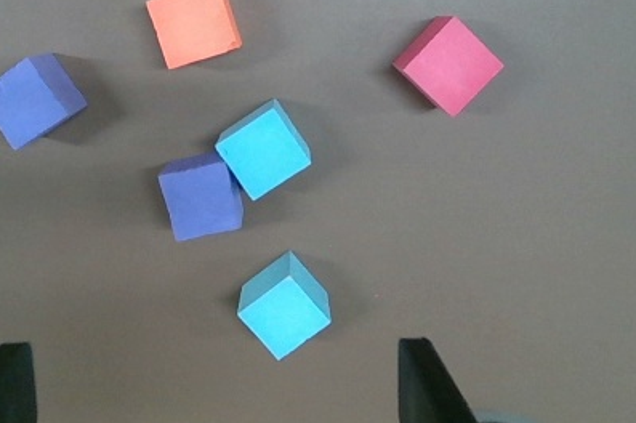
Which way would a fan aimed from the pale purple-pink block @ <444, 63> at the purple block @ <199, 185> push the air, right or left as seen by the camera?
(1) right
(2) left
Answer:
2
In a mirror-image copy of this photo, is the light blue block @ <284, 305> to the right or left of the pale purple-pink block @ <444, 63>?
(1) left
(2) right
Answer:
2
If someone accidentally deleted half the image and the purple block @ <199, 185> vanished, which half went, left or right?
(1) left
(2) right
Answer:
1
